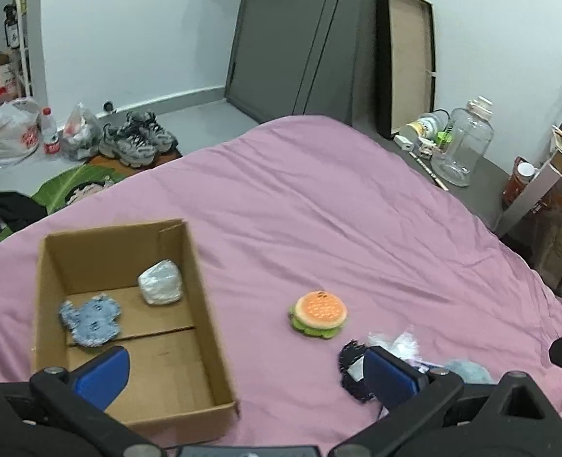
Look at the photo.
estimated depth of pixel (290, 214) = 0.52 meters.
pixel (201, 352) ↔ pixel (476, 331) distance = 0.37 meters.
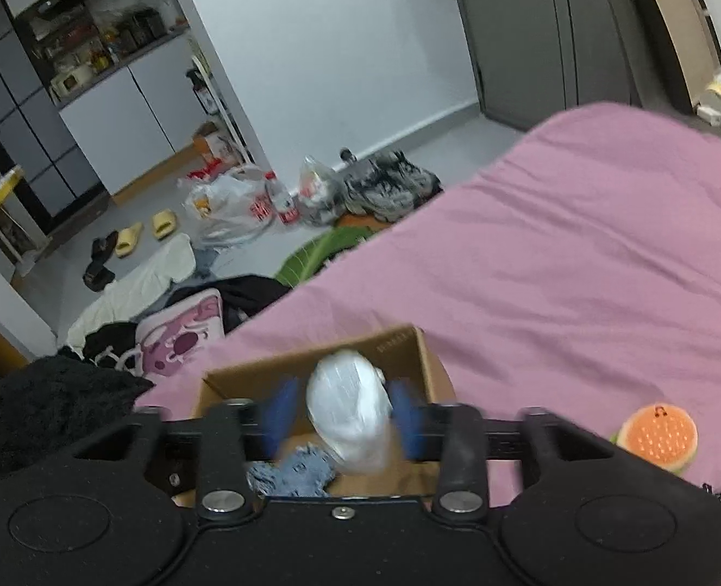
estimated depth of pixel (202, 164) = 1.94 meters.
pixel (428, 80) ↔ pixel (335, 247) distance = 0.74 meters.
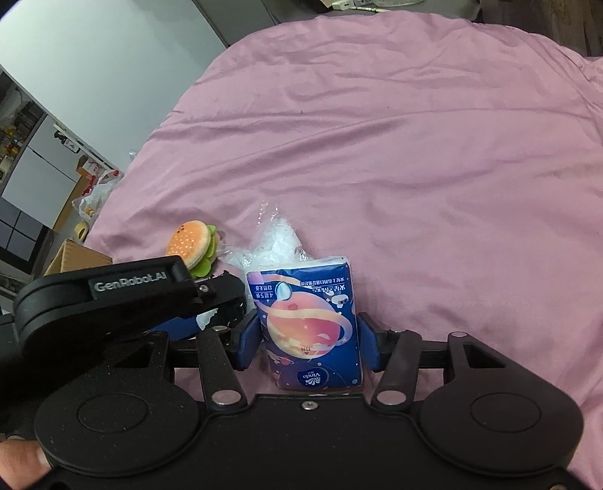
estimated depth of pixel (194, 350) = 0.09 meters.
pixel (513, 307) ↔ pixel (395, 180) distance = 0.12 meters.
